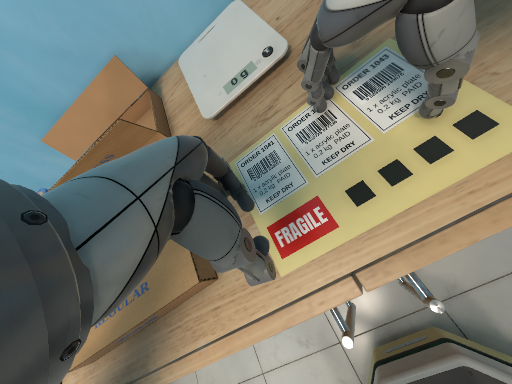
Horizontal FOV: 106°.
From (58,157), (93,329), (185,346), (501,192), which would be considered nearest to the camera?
(501,192)

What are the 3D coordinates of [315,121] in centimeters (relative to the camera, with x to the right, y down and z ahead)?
(7.4, -8.8, 24.0)

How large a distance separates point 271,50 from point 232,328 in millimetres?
372

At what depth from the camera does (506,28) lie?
179 mm

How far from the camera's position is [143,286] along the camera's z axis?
25.0 cm

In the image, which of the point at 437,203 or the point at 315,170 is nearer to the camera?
the point at 437,203

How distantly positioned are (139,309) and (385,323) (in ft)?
2.990

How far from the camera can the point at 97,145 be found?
0.294 metres

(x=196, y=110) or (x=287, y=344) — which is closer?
(x=196, y=110)

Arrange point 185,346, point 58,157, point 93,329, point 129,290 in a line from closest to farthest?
point 129,290, point 185,346, point 93,329, point 58,157

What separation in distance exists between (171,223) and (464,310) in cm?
104.8

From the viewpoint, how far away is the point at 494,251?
0.680 metres

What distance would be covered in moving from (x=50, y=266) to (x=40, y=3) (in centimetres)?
52.7

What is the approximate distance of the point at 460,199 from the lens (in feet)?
0.527

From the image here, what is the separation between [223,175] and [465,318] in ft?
3.300

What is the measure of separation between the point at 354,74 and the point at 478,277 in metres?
0.915

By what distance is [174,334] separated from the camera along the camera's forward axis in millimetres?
250

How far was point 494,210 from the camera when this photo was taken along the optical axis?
0.496 feet

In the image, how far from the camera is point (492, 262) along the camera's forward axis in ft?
2.215

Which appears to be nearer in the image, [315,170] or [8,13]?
[315,170]

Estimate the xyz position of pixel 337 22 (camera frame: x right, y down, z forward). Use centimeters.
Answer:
(5.1, -10.7, 12.2)

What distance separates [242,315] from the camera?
0.217m

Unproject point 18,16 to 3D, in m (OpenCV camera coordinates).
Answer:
(-0.390, -0.288, 0.317)
